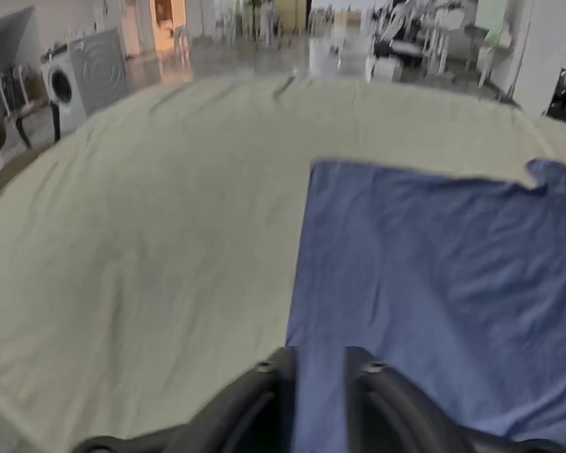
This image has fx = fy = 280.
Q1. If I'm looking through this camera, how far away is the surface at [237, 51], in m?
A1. Its depth is about 4.486 metres.

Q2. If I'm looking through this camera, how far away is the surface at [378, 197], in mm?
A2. Looks like 375 millimetres.

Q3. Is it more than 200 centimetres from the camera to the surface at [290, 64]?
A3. yes

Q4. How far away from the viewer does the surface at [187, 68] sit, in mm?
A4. Somewhere near 3915 millimetres.

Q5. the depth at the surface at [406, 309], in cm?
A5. Its depth is about 24.9 centimetres.

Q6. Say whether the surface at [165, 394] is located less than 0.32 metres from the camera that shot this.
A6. yes

